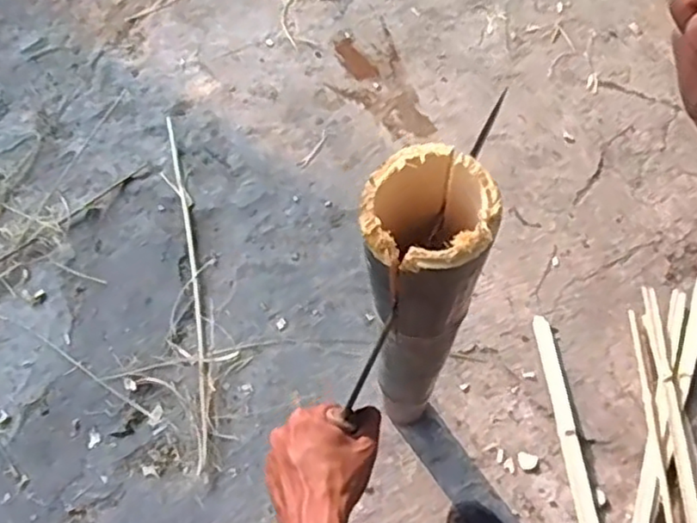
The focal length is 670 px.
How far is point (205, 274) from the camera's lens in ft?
5.289

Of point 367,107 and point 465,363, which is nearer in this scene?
point 465,363

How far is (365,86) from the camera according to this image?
1.819 metres

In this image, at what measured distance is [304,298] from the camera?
5.192 feet

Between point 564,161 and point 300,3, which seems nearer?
point 564,161

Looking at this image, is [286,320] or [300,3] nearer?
[286,320]

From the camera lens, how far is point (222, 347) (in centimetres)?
153.4

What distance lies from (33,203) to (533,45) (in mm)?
1392

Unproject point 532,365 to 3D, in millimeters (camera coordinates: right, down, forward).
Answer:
(413, 233, 1507)

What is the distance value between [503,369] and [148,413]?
2.631 feet

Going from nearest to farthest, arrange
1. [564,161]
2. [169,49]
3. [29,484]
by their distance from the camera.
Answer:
1. [29,484]
2. [564,161]
3. [169,49]

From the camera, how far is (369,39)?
187.1 cm

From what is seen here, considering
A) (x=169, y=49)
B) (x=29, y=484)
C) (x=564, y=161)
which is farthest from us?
(x=169, y=49)

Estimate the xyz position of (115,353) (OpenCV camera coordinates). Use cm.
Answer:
(-53.1, 21.1, 152.8)

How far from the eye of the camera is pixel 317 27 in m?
1.887

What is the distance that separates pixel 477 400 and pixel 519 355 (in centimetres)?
14.0

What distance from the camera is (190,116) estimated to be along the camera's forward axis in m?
1.778

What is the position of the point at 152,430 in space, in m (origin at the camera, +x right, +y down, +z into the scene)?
(-0.432, 0.373, 1.478)

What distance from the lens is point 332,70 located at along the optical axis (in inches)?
72.44

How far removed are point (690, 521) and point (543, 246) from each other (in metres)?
0.658

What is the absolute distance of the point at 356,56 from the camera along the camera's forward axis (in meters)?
1.855

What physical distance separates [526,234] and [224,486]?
35.57 inches

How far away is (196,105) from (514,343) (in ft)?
3.367
